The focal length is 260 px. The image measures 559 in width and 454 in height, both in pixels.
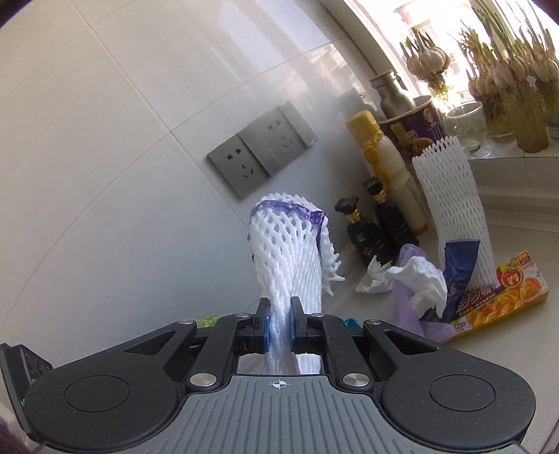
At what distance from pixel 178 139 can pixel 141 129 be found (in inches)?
2.39

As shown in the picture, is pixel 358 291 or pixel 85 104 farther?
pixel 358 291

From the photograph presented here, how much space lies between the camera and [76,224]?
0.972 feet

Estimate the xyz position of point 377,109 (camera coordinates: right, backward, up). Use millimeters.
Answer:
(199, -474, 276)

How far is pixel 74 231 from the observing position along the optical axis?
29.6 cm

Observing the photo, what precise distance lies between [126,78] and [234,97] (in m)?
0.183

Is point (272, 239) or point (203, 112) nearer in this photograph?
point (272, 239)

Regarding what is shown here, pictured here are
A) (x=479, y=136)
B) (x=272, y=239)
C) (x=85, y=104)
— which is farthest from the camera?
(x=479, y=136)

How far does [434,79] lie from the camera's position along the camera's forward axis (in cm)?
31.3

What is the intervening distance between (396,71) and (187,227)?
493 mm

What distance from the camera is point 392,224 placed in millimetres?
420

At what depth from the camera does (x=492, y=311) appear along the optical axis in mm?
228

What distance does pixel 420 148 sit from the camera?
413 mm

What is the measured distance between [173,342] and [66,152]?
38.6 cm

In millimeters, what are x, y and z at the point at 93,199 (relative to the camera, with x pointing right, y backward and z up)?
(-272, -305, 59)

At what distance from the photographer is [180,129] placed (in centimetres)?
34.3

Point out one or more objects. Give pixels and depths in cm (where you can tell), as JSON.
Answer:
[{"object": "blue wrapper", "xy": [458, 262], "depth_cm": 26.5}, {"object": "white foam net sleeve", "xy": [290, 251]}, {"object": "purple bag", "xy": [405, 297], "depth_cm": 27.5}]

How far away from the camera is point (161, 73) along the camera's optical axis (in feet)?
1.033
